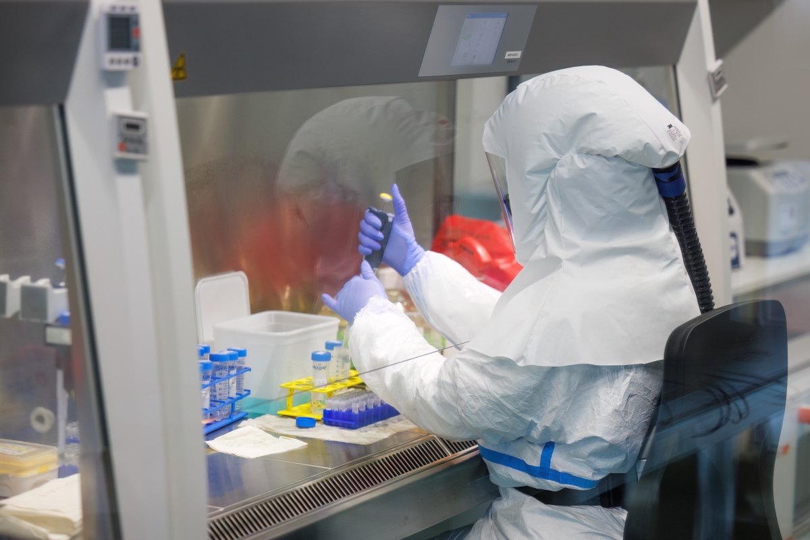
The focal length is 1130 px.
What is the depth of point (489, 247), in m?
2.35
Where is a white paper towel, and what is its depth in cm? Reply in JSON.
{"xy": [333, 430], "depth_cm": 194.7}
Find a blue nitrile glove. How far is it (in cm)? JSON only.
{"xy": [397, 239], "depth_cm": 209.0}
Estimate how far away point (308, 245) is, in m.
2.12
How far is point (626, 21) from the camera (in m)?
2.04
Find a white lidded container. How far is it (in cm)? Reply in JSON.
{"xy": [259, 335], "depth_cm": 196.9}
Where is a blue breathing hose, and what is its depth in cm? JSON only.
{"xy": [685, 231], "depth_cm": 178.7}
